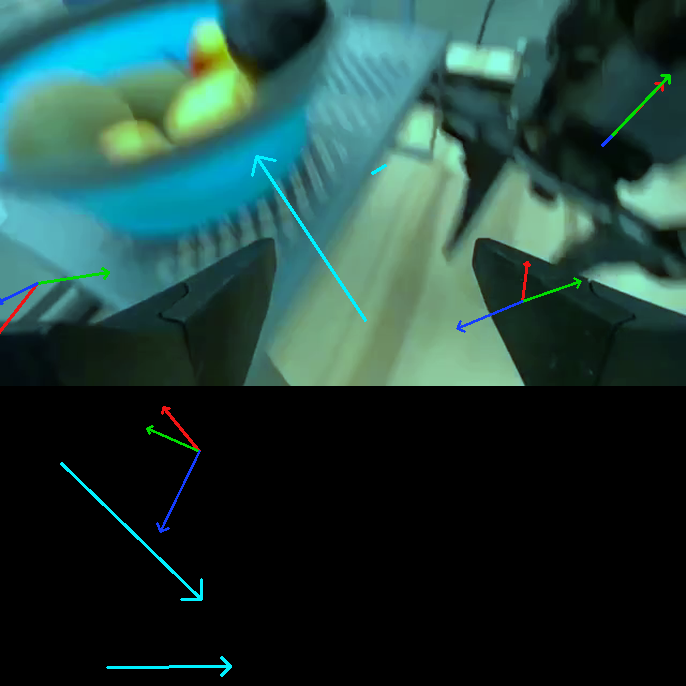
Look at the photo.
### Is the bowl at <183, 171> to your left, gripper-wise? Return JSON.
{"value": true}

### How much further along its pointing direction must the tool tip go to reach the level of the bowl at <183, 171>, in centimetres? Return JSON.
{"value_cm": 2.1}

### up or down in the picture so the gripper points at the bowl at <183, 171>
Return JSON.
{"value": "up"}

